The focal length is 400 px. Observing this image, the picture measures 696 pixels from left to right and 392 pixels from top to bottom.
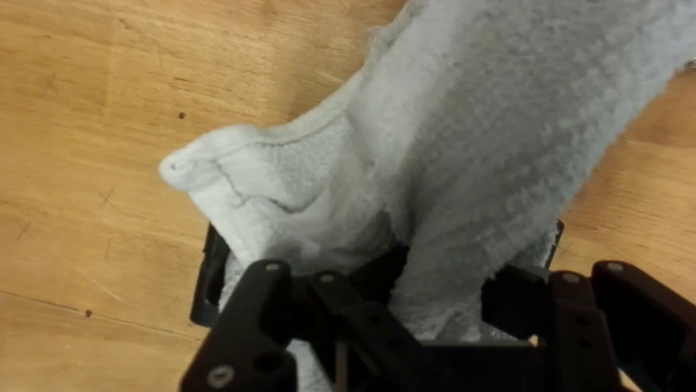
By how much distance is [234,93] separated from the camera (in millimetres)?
272

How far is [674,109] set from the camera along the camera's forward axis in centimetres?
27.2

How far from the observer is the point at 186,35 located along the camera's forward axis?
0.265m

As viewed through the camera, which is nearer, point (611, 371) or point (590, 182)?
point (611, 371)

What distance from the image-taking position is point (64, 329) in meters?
0.307

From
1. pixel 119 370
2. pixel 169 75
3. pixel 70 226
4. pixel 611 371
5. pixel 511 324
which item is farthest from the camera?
pixel 119 370

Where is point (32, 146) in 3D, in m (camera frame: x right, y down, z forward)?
(-0.222, -0.036, 0.279)

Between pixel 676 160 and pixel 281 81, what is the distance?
0.280 metres

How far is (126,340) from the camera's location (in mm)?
309

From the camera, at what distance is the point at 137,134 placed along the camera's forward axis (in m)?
0.278

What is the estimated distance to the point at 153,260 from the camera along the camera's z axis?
0.972 feet

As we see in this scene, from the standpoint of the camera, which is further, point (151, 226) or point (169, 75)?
point (151, 226)

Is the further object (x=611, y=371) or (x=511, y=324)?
(x=511, y=324)

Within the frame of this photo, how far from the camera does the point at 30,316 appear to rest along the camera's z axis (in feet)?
1.000

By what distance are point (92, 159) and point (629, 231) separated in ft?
1.271

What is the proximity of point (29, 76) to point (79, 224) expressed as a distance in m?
0.105

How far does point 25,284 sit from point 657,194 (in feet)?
1.530

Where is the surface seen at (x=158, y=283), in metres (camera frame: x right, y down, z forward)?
(-0.143, 0.064, 0.300)

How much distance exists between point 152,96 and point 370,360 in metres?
0.256

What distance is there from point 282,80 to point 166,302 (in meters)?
0.187

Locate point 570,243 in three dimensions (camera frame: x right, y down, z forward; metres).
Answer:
(0.161, 0.033, 0.292)

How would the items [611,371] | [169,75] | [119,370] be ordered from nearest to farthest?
[611,371] < [169,75] < [119,370]

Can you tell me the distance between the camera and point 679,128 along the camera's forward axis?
0.900 feet
